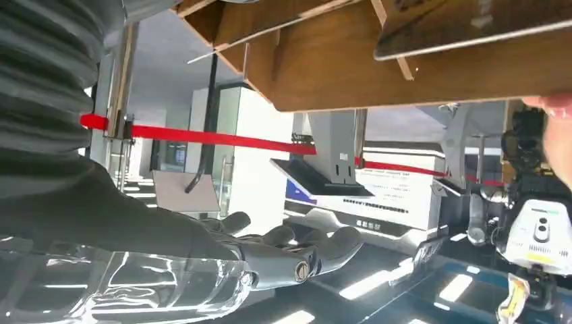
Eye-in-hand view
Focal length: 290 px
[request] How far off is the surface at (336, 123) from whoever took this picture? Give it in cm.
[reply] 129.4 cm
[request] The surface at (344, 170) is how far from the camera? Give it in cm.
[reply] 131.7 cm
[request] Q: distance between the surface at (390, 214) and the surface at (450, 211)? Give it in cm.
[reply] 144.5 cm
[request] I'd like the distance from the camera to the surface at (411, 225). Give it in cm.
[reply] 682.2 cm
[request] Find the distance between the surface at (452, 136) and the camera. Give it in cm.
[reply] 300.9 cm
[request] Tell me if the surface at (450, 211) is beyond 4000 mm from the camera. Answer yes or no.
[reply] yes
